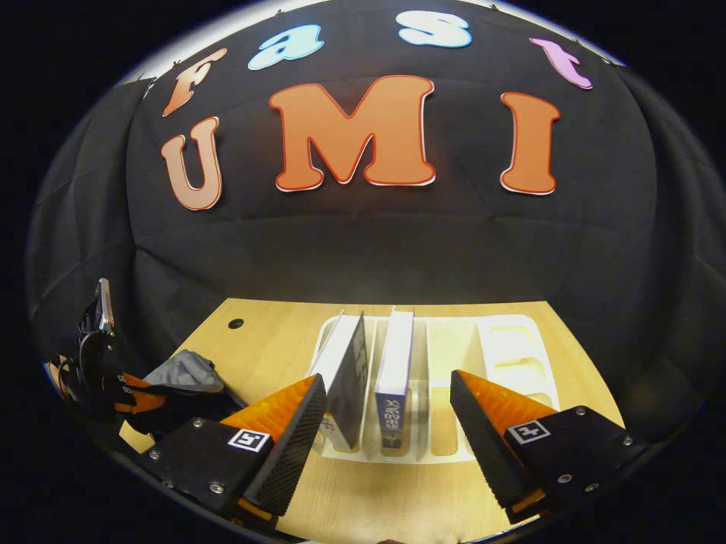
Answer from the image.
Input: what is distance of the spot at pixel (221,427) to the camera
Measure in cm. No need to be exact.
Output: 7 cm
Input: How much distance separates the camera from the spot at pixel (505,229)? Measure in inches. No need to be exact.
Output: 20 in
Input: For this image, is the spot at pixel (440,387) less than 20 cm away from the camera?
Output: no
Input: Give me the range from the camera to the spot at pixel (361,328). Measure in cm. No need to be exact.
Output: 34 cm
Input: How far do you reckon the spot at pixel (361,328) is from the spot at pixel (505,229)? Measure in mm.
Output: 453 mm
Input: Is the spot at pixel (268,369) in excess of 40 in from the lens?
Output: no
